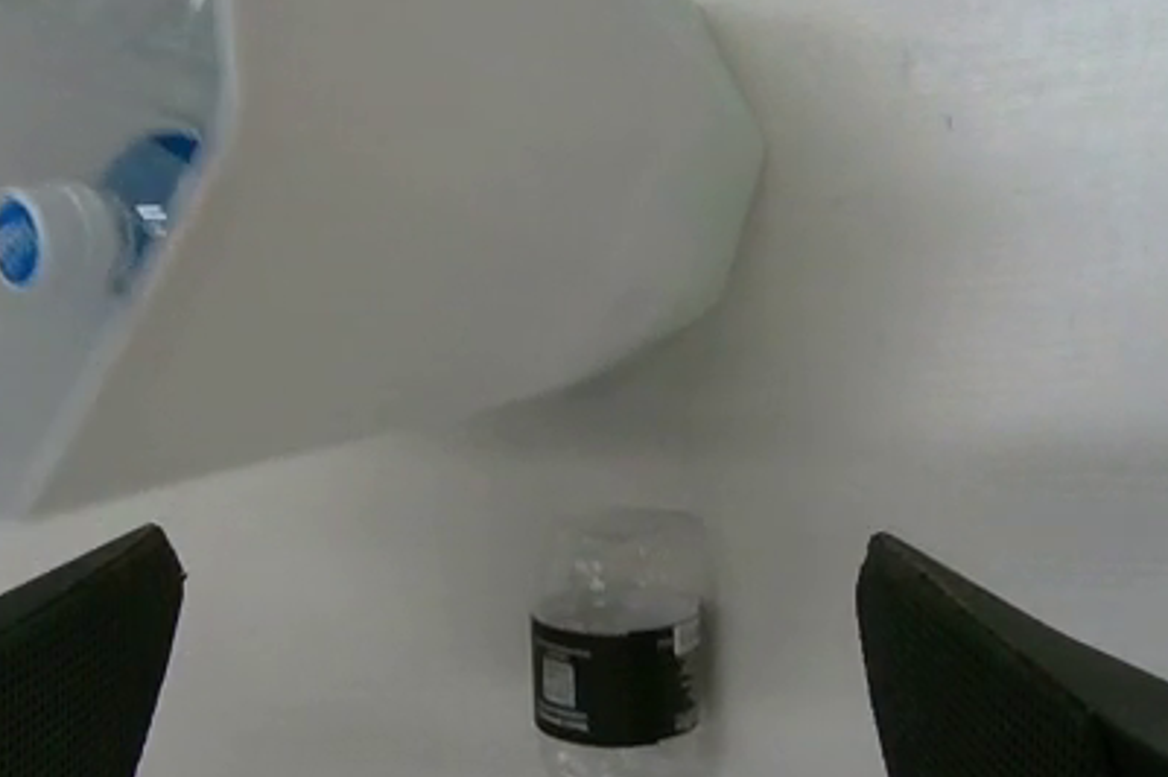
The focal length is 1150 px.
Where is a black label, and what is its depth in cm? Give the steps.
Location: (605, 687)
Opposite edges: (536, 684), (693, 681)
Span in the image = sqrt((693 - 536)^2 + (684 - 681)^2) = 157 px
Actual span: about 5.7 cm
Distance = focal length * actual span / span in the image = 1150 * 5.7 / 157 = 41.8 cm
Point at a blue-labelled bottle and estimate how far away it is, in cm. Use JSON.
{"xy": [68, 235], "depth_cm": 31.9}
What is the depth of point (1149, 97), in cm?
35.7
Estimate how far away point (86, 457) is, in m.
0.197
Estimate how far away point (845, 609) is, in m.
0.417
